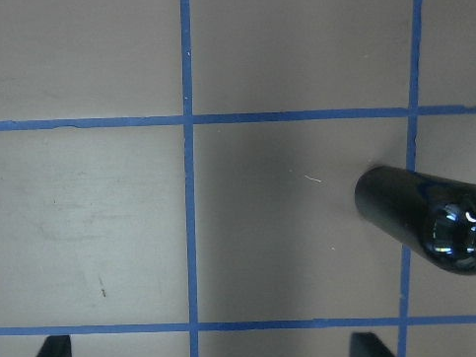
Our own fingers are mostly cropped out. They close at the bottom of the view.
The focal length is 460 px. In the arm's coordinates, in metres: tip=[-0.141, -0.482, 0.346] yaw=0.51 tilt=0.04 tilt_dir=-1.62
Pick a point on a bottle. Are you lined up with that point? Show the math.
Bottle: at (433, 213)
Going straight down, the gripper lands at: (190, 188)
Offset right in the picture ~ 0.183 m
Offset up in the picture ~ 0.004 m
Picture right, in the arm's axes = (cos(yaw), sin(yaw)) = (cos(0.51), sin(0.51)) = (0.873, 0.488)
Picture up, in the arm's axes = (-sin(yaw), cos(yaw)) = (-0.488, 0.873)
Move = offset right * picture right + offset up * picture up = 0.183 * (0.873, 0.488) + 0.004 * (-0.488, 0.873) = (0.158, 0.093) m
Goal = tip + move = (-0.141, -0.482) + (0.158, 0.093) = (0.017, -0.389) m
Distance to move = sqrt(0.158**2 + 0.093**2) = 0.183 m
Lined up (within 0.02 m)? 0.183 >= 0.02, so no
